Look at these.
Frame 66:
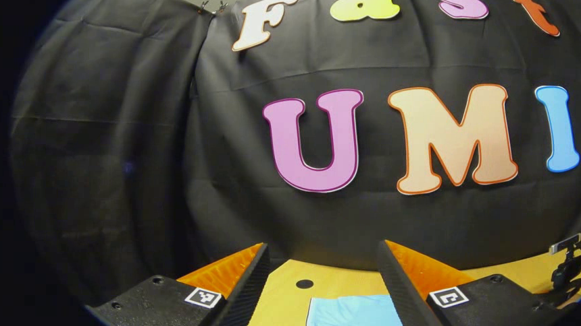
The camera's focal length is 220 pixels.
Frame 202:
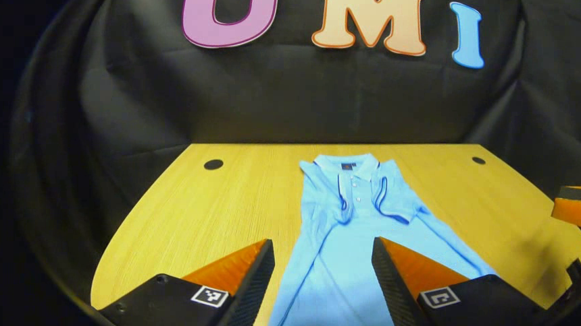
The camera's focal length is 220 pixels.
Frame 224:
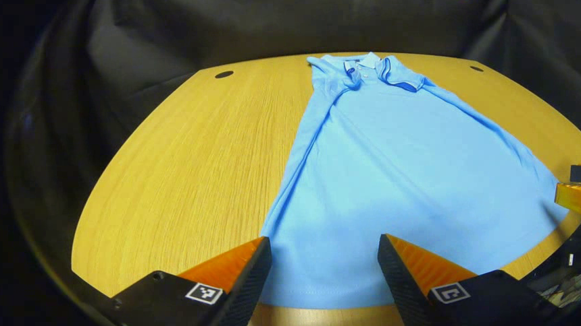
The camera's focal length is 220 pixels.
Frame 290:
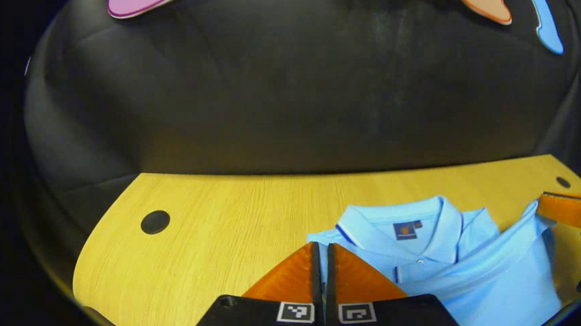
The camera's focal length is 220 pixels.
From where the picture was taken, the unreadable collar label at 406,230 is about 230 mm away.
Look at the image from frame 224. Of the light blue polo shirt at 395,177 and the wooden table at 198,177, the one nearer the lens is the light blue polo shirt.
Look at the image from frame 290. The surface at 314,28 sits 203 mm from the camera.
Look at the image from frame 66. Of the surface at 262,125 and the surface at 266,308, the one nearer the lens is the surface at 266,308.
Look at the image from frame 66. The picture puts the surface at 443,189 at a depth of 423 mm.
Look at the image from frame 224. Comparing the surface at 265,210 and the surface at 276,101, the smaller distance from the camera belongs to the surface at 265,210.
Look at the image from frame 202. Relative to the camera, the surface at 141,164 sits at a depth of 625 mm.
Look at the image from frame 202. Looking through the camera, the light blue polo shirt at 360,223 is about 349 mm away.
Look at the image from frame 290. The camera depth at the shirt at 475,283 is 119 mm.
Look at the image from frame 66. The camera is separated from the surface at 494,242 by 348 mm.
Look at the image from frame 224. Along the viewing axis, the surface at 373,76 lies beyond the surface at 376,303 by 274 mm.
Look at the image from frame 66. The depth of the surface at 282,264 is 708 mm.
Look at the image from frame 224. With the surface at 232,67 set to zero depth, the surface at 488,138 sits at -380 mm.
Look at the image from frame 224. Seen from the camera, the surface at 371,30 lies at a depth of 524 mm.
